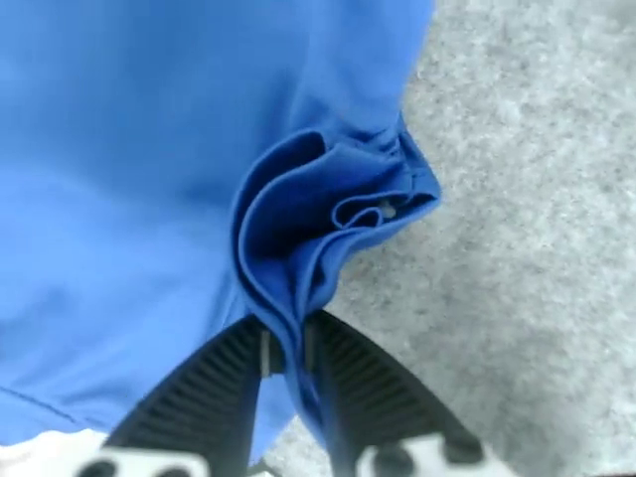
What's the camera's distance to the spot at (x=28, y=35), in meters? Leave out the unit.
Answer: 0.133
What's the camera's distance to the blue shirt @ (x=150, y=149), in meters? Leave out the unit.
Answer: 0.143
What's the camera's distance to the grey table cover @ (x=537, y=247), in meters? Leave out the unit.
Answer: 0.163
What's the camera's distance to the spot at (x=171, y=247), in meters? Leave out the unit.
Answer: 0.150
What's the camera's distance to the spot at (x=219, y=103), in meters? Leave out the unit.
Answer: 0.140
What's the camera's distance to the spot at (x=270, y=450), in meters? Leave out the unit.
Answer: 0.200
